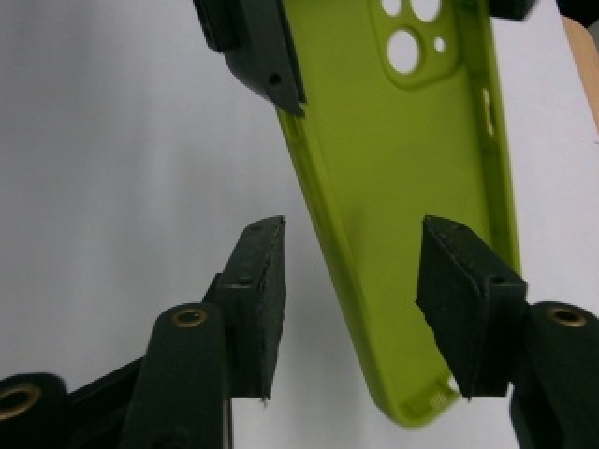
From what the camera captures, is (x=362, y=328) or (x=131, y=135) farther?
(x=131, y=135)

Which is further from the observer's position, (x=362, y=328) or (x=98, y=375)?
(x=98, y=375)

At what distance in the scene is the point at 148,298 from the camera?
185 millimetres

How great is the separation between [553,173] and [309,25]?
0.303 meters

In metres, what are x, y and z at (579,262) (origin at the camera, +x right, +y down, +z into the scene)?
(0.218, 0.030, 0.304)

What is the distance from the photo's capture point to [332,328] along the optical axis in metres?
0.212

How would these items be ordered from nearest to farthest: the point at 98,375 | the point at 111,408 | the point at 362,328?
the point at 111,408 → the point at 362,328 → the point at 98,375

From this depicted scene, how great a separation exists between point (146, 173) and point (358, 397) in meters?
0.154

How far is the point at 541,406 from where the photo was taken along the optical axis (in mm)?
60

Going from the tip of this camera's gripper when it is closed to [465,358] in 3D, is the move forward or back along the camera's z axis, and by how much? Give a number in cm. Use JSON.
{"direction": "back", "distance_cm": 3.7}

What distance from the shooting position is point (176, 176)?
8.18 inches

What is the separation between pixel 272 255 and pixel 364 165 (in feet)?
0.177

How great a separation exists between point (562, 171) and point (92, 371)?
36.6 centimetres

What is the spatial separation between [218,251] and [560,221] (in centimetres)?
27.1

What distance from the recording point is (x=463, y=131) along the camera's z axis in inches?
5.53

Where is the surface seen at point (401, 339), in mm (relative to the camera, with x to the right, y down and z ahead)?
(36, 40, 140)

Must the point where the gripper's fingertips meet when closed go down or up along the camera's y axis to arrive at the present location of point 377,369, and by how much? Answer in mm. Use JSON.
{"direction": "down", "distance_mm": 41}

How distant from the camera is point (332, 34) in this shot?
4.51 inches

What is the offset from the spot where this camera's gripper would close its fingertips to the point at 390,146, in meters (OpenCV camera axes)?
(0.015, -0.031, 0.016)

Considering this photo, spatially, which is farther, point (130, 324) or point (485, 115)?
point (130, 324)

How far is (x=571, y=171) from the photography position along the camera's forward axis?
1.117ft

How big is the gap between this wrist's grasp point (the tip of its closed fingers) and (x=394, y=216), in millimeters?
28

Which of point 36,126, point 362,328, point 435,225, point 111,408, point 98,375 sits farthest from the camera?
point 36,126

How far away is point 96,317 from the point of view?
0.175m

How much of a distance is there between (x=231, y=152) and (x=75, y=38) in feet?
0.315

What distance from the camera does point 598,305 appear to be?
296 mm

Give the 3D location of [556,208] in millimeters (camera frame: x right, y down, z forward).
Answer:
(207, -13, 315)
